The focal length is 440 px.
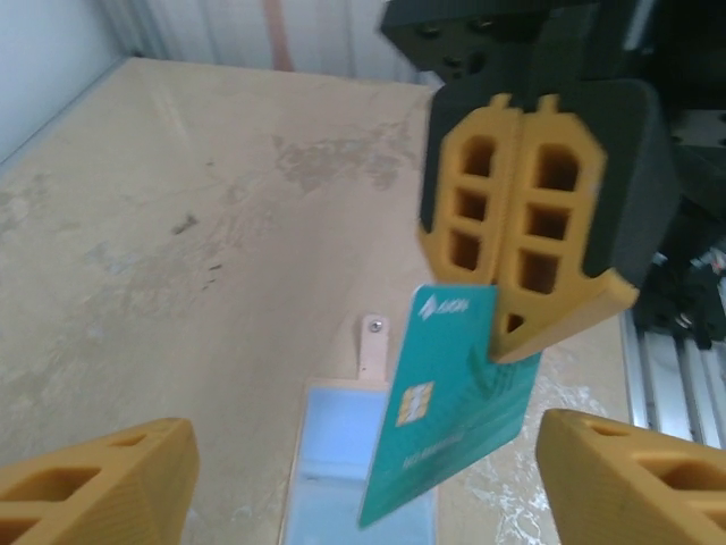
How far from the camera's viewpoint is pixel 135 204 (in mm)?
497

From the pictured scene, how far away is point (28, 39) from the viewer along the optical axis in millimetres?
641

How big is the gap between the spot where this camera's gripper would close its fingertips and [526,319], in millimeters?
48

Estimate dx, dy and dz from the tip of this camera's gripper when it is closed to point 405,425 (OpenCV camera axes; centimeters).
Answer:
(1.0, 0.0, 0.5)

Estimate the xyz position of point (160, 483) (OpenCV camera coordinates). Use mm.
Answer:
(-35, 38, 78)

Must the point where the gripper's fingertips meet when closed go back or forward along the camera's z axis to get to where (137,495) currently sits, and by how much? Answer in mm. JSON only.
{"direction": "back", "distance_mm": 23}

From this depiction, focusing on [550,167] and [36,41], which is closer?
[550,167]

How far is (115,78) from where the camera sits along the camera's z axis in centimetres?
67.0

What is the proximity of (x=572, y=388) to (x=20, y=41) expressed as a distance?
829 millimetres

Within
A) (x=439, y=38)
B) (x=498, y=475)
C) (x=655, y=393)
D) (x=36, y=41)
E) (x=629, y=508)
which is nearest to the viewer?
(x=629, y=508)

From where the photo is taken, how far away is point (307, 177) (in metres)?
0.511

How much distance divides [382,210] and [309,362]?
0.614 ft

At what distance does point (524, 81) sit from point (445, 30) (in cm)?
2.8

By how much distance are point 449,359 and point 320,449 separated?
0.251 metres

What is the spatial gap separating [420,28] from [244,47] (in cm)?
70.1

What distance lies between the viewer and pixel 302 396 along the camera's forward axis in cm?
35.3

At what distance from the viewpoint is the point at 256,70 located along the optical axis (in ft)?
2.175

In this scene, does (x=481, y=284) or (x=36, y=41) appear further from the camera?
(x=36, y=41)

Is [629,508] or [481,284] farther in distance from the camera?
[481,284]

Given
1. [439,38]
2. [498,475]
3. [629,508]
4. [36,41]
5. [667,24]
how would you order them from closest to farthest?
1. [629,508]
2. [667,24]
3. [439,38]
4. [498,475]
5. [36,41]

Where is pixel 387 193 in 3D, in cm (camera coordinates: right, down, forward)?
(3.2, -8.4, 48.9)

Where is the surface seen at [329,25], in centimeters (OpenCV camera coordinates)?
(-4.3, -36.4, 65.6)

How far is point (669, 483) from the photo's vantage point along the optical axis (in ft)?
0.236

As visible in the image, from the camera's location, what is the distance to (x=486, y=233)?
0.365 feet

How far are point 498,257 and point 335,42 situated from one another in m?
0.665

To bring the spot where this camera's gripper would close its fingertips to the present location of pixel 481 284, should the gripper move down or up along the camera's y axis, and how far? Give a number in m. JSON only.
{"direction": "up", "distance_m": 0.030}

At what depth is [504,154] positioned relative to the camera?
0.105 m
